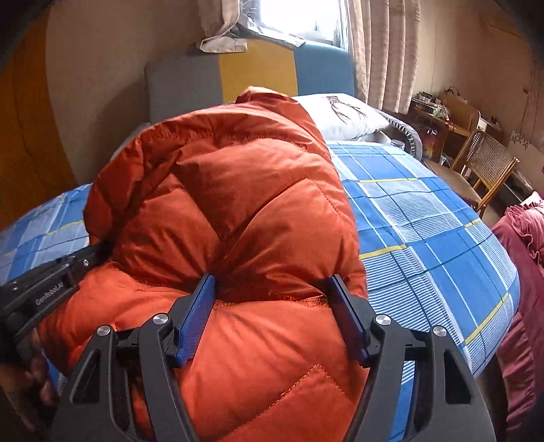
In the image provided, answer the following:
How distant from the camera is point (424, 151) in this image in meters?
1.277

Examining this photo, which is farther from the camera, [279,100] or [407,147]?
[407,147]

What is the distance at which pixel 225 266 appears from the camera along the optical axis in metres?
0.122

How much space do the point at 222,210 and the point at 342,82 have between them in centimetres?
121.4

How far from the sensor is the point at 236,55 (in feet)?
2.435

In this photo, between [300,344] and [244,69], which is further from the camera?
[244,69]

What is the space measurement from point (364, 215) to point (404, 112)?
1.498 meters

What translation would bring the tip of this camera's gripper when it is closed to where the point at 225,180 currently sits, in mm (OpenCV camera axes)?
(-31, -67, 0)

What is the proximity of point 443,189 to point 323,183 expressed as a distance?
0.408 meters

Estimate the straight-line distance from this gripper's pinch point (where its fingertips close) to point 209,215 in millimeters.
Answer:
60

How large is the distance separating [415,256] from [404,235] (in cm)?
3.7

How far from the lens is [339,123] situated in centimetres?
66.5

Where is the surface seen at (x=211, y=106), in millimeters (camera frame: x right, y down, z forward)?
(-290, -573, 847)

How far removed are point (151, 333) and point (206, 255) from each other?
0.069 meters

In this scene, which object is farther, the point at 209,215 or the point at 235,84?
the point at 235,84

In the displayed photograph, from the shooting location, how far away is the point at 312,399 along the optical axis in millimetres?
61

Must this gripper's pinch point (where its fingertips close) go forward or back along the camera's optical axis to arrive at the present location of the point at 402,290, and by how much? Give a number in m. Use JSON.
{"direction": "forward", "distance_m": 0.061}

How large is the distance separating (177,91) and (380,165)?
3.047 ft

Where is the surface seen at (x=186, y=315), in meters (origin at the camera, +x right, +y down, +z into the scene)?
(-0.035, 0.036, 0.076)

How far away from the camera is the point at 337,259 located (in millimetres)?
115

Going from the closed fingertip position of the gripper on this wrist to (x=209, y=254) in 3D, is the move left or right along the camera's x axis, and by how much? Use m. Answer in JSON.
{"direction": "left", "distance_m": 0.040}

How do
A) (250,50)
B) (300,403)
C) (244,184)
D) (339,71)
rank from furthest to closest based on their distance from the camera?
(339,71) > (250,50) > (244,184) > (300,403)

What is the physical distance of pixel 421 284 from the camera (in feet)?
0.626

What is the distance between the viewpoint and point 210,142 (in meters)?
0.150

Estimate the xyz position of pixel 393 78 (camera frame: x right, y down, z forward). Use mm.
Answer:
(820, -1013, 977)

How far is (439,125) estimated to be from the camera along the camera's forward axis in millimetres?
1044

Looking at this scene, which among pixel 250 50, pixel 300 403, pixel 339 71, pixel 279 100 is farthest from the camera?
pixel 339 71
